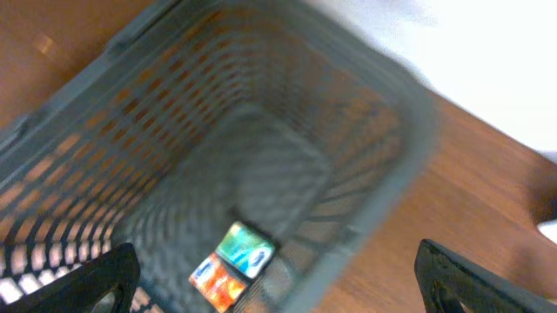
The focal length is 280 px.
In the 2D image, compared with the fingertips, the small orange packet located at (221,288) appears lower.
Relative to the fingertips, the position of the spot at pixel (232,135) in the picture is higher.
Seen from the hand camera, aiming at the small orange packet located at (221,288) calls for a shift down.
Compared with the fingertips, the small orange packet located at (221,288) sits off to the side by 9 centimeters left.
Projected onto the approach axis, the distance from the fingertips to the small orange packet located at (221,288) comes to 23 centimeters.
